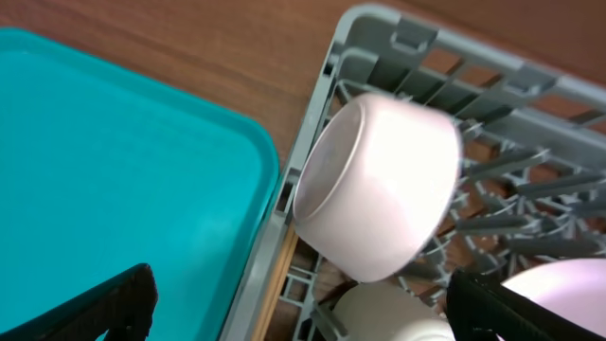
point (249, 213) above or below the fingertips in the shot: Above.
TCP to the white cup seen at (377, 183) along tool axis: 2 inches.
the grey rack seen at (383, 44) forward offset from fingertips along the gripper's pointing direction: 7 inches.
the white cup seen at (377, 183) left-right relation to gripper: Right.
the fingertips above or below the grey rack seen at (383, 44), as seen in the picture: Below.
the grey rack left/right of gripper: Right.
